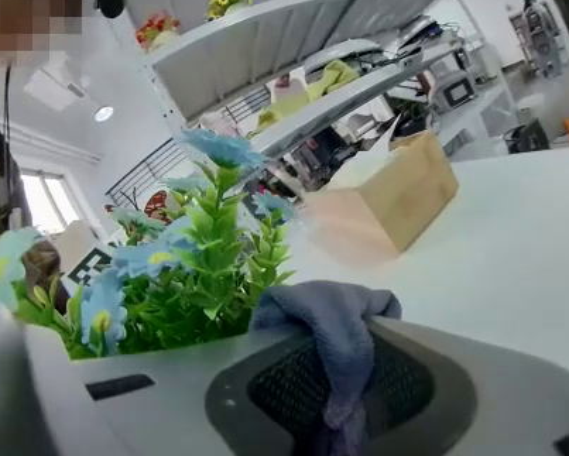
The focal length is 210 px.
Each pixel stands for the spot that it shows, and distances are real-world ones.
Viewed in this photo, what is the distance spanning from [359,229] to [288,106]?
755 mm

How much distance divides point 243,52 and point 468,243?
108.8 centimetres

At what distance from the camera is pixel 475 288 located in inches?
4.21

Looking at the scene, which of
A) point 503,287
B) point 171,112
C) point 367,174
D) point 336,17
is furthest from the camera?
point 336,17

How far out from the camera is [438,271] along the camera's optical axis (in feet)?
0.467

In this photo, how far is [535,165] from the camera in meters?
0.116

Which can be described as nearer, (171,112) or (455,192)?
(455,192)

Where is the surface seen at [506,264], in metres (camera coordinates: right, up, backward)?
(0.150, -0.030, -0.097)

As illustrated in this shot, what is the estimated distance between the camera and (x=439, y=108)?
1113 mm

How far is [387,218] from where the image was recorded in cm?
17.9

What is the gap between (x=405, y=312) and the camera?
0.139m

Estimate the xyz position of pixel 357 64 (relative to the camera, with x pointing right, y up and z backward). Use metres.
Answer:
(0.268, 0.689, -0.712)

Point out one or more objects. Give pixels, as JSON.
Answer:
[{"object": "grey-blue cloth", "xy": [325, 345]}]

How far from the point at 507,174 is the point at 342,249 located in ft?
0.752

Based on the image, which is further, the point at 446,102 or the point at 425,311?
the point at 446,102

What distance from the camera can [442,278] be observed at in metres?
0.135

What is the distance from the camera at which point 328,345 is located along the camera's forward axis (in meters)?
0.085

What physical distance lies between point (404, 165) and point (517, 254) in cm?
12.5
